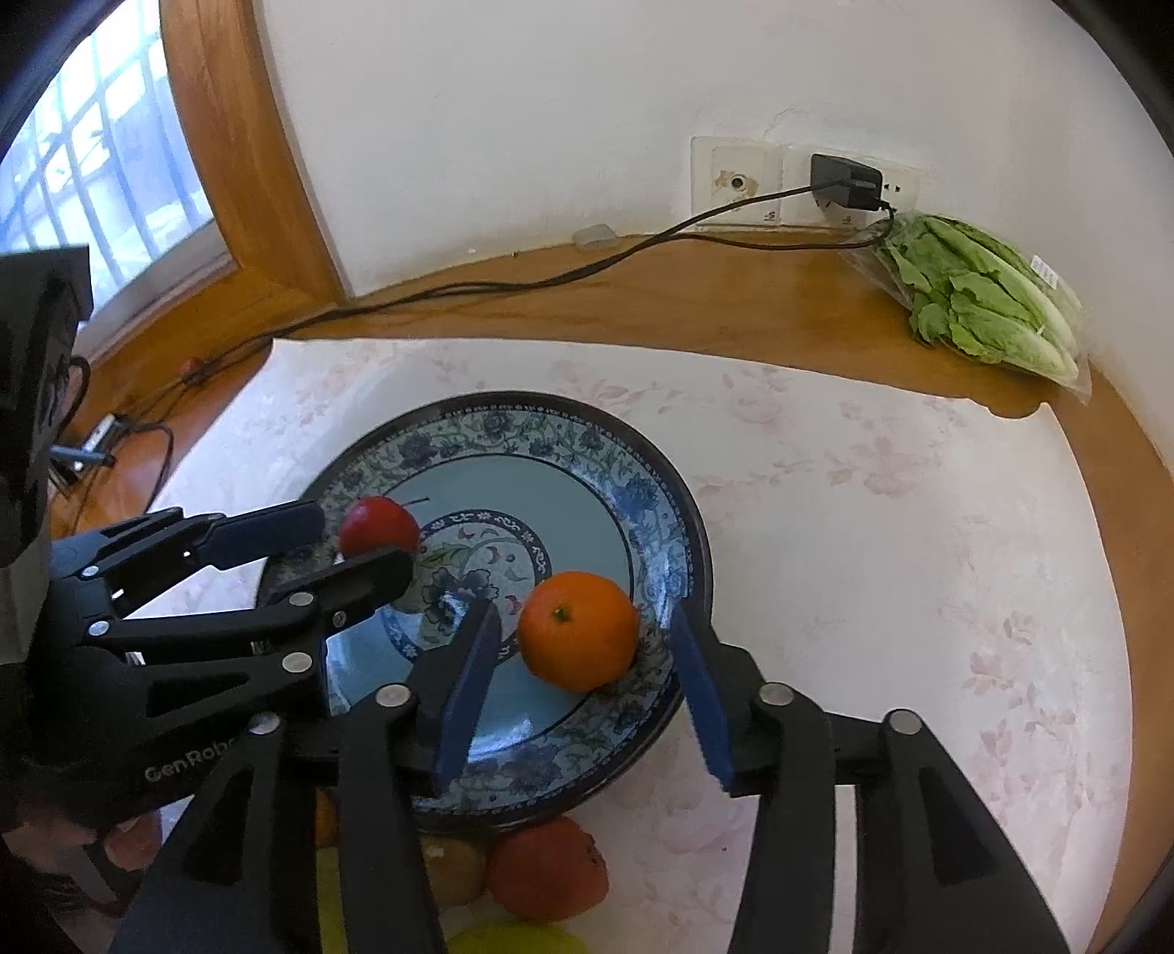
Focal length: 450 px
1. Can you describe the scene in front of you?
I see a corner with a wooden surface partly covered by a pale floral sheet, with a patterned plate holding a couple of round items, and more produce near the bottom of my view. Two black grippers reach in over the plate. Behind it are a wall with sockets and cables, a bag of leafy greens, and a window on the left.
2. For this image, determine the depth of the orange at <580, 632>. (Unit: m)
That's 0.117 meters.
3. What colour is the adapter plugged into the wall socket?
Black
4. how wide the orange at <580, 632> is? (Unit: m)
The orange at <580, 632>: about 0.034 meters.
5. Give me the range from the camera to the object at <378, 525>. (Unit: m)
The object at <378, 525> sits about 0.147 meters away.
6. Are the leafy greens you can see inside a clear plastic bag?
Yes, the leafy greens are in a clear plastic bag.
